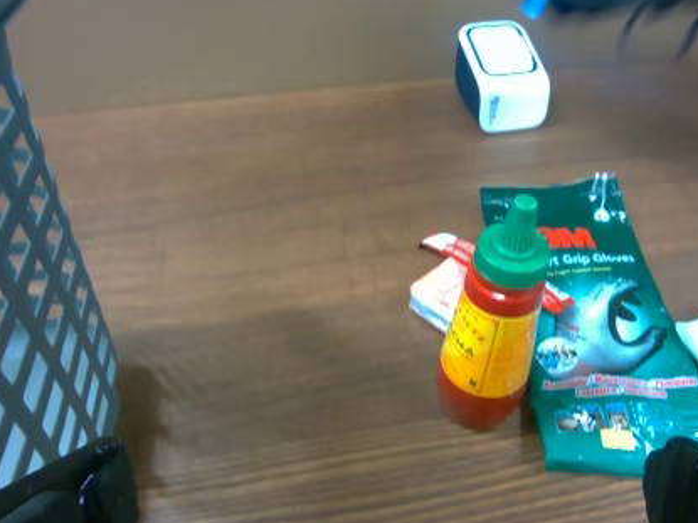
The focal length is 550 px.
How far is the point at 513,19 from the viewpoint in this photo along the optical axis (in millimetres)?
717

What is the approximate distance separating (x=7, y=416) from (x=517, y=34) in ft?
2.102

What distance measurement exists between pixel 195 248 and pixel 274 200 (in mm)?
95

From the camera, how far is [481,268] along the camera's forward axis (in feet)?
0.943

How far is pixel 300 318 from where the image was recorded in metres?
0.456

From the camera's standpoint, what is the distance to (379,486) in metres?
0.350

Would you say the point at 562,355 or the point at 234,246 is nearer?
the point at 562,355

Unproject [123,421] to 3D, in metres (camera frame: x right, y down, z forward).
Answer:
(-0.158, 0.113, 0.397)

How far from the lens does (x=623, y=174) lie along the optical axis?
22.96 inches

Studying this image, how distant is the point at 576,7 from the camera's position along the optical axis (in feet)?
1.548

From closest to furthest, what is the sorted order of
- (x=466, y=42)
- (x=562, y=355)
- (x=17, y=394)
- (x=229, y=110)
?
(x=17, y=394) < (x=562, y=355) < (x=466, y=42) < (x=229, y=110)

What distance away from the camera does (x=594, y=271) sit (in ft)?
1.500

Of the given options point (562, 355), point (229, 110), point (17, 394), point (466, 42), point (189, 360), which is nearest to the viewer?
point (17, 394)

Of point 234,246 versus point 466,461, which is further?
point 234,246

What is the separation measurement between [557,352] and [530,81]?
357mm

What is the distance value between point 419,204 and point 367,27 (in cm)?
27.9

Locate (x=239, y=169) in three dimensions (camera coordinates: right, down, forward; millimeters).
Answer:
(-118, -101, 615)

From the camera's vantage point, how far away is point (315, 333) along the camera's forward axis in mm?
444

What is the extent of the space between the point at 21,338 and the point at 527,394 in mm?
315

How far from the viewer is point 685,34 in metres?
0.772

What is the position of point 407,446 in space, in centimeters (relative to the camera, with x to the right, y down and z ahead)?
(4.1, 12.7, 36.9)

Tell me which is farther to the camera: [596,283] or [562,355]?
[596,283]

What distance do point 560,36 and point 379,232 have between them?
450mm
